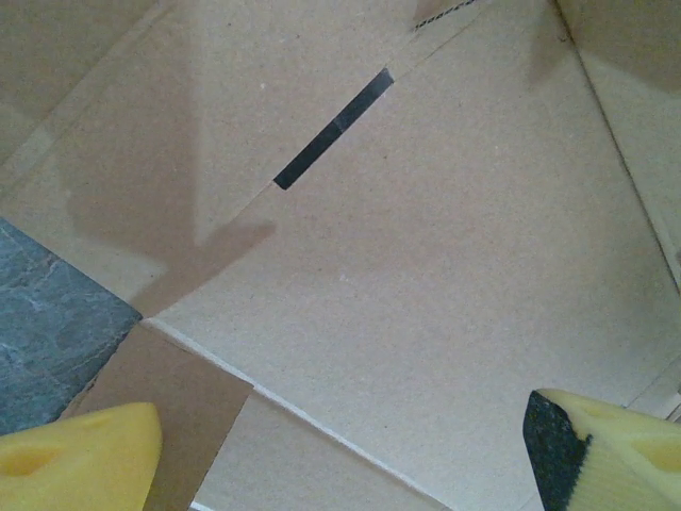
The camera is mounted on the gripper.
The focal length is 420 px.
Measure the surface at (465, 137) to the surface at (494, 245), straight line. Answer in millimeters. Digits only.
44
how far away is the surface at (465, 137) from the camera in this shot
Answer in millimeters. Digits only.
137
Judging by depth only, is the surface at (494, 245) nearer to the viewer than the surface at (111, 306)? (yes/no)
no
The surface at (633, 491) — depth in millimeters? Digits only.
61
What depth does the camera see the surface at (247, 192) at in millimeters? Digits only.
123
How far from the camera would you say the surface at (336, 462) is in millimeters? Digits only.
152
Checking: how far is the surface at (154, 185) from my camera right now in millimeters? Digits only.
110
